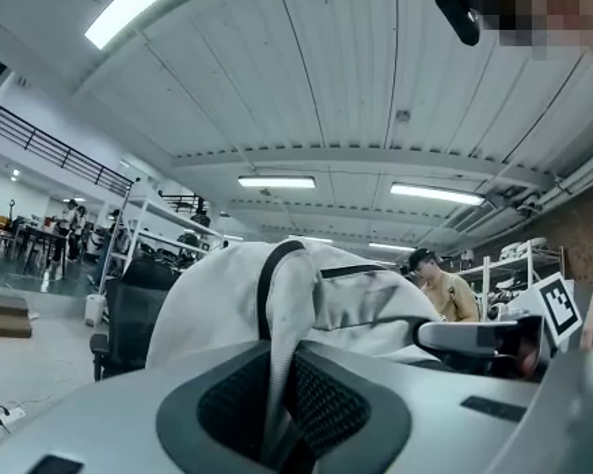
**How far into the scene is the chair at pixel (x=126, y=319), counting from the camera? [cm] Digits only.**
101

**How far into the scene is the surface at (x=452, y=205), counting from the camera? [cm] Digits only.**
322

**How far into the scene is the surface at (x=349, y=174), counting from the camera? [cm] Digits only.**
305

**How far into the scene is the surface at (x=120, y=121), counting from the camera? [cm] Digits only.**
216

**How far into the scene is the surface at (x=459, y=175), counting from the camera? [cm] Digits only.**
237

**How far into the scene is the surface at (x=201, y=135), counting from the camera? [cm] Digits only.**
256

